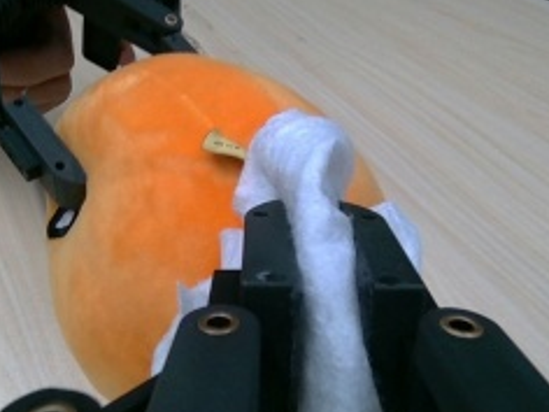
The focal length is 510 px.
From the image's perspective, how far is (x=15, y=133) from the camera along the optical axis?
168 mm

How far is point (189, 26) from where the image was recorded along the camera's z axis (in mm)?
435

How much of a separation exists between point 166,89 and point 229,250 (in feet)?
0.23

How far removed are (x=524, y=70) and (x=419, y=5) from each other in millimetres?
133

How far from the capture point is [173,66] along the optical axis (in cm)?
17.2

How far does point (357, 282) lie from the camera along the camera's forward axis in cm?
8.6

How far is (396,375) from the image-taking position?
0.08 meters

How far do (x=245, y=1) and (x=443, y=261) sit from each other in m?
0.34

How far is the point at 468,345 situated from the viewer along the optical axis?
64 millimetres

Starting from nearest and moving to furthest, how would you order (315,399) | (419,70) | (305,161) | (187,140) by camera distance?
(315,399), (305,161), (187,140), (419,70)

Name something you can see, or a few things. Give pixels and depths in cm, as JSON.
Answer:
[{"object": "wipe", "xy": [315, 231], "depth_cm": 9.2}]

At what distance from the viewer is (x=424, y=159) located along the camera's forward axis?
1.010ft

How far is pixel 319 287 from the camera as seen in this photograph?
0.280 ft

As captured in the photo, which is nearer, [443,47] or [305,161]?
[305,161]

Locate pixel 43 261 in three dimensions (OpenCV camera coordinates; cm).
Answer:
(-11.2, 2.7, 24.2)

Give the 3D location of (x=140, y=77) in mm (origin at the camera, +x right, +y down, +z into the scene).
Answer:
(-45, -43, 167)

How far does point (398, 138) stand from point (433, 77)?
0.09 m

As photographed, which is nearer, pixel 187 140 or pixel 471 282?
pixel 187 140
